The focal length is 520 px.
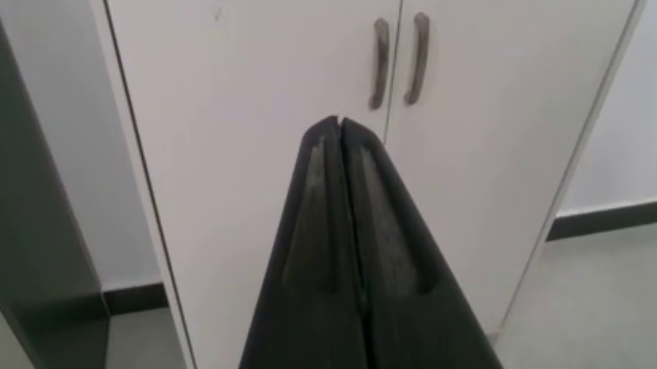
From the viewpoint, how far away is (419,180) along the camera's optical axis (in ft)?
1.975

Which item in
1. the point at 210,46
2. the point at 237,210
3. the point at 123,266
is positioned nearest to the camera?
the point at 210,46

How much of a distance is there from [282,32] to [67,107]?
43.6 cm

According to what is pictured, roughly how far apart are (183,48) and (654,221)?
47.11 inches

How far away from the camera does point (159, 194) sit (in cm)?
50.8

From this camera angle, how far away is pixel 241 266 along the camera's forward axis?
1.983 ft

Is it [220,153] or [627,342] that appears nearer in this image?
[220,153]

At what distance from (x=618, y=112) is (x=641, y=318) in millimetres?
405

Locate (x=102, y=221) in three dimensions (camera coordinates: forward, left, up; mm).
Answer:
(858, 384, -63)

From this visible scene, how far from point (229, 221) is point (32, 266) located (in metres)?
0.298

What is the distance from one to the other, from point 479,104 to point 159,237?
0.366 m

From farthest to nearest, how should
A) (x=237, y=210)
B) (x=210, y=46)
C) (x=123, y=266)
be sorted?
(x=123, y=266) > (x=237, y=210) > (x=210, y=46)

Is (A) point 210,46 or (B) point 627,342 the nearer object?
(A) point 210,46

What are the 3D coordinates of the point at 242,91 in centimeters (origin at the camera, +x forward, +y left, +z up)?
(46.0, 7.8, 8.4)

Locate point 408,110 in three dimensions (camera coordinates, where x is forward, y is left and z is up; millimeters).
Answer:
(528, -80, 75)

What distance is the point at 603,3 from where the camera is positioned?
1.665ft

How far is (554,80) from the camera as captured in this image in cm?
55.9

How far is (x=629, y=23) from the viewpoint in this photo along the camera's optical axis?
20.50 inches

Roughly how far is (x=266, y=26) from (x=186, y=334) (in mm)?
408

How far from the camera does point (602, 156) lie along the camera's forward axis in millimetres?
1098

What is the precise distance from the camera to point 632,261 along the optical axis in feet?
3.725

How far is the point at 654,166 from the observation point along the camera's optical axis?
3.809 feet

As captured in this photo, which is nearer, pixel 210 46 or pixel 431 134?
pixel 210 46
